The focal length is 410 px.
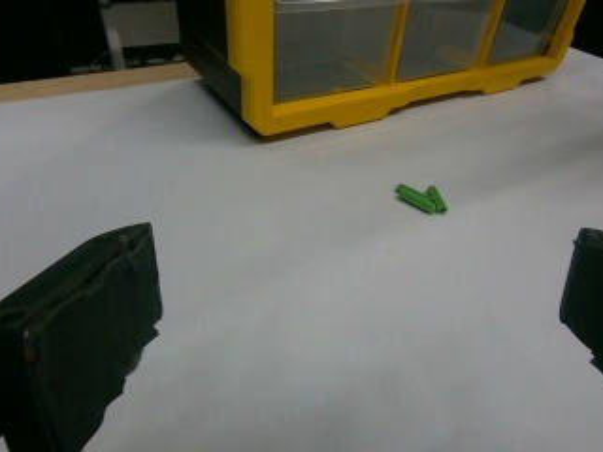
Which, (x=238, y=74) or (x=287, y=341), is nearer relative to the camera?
(x=287, y=341)

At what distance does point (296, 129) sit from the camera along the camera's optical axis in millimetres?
335

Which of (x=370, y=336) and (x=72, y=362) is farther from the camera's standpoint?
(x=370, y=336)

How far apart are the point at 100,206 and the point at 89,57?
60.50 inches

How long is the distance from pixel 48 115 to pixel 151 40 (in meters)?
1.333

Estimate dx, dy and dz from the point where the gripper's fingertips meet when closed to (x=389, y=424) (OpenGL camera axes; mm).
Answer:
(19, -71, -47)

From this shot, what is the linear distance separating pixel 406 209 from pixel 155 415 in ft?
0.596

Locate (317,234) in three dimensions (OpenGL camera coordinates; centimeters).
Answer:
(1.0, -0.5, -24.0)

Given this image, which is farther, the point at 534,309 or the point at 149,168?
the point at 149,168

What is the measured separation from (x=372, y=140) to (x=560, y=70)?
0.341 m

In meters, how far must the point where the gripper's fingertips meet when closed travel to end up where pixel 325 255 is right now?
0.115

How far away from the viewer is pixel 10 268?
0.207 metres

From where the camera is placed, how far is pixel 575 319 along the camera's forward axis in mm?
82

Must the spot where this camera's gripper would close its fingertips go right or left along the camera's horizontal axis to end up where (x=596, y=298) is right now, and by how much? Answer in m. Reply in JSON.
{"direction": "right", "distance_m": 0.043}

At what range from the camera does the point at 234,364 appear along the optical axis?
175 millimetres

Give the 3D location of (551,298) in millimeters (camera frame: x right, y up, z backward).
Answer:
(135, -39, -213)

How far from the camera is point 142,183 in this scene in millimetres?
266

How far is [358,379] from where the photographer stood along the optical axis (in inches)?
6.82

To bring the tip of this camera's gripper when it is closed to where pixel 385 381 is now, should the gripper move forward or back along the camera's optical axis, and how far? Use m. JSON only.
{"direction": "forward", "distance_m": 0.060}

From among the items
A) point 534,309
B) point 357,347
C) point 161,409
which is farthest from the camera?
point 534,309

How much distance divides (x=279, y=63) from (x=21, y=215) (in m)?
0.188

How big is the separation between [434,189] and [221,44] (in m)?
0.182

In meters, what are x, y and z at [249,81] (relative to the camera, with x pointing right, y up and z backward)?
(-0.035, 0.097, -0.278)

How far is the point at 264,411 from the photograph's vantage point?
0.528ft

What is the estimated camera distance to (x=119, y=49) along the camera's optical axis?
1.460 m

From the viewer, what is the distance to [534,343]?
191 mm

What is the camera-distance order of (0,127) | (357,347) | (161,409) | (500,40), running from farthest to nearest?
1. (500,40)
2. (0,127)
3. (357,347)
4. (161,409)
